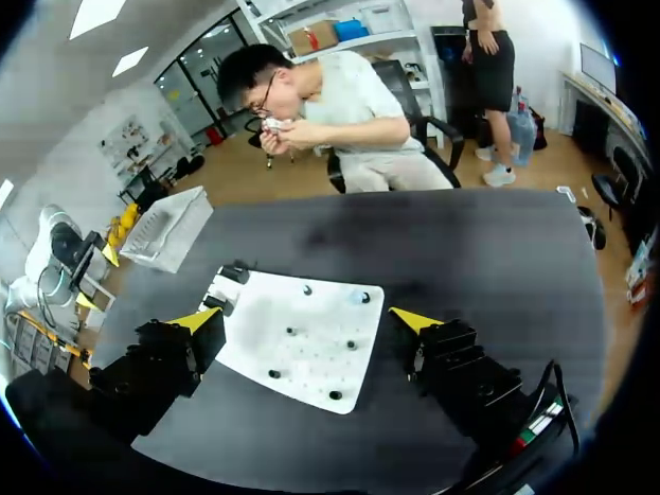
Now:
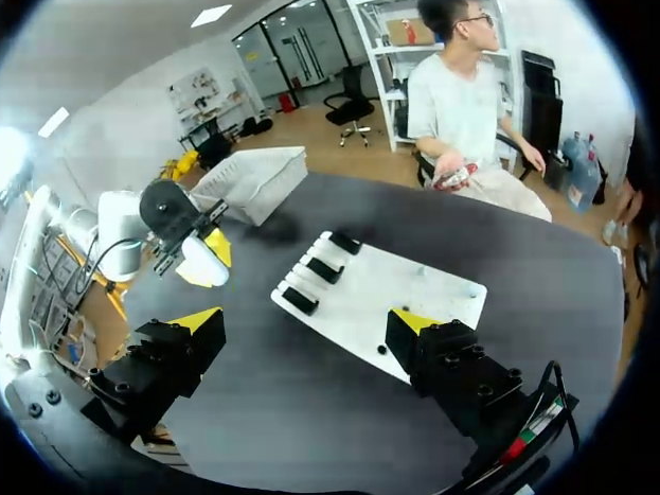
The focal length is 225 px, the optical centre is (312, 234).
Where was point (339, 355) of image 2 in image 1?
[243, 383]
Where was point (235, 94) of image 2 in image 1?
[164, 137]
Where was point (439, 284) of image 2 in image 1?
[326, 296]
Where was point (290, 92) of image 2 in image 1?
[216, 124]
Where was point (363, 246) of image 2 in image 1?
[250, 273]
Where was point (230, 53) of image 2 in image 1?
[154, 96]
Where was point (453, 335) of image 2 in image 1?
on the gripper
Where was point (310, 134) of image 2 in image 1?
[240, 162]
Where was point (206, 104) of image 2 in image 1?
[138, 153]
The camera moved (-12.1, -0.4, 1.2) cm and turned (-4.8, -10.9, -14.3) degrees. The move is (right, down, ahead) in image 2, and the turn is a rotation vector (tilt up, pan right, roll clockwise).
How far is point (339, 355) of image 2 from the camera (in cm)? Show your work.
In image 1: (243, 383)
Lens distortion: too large to triangulate
Depth by eye ≈ 26.1 cm
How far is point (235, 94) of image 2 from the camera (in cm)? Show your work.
In image 1: (164, 137)
Lens distortion: too large to triangulate
Depth by eye ≈ 385.9 cm
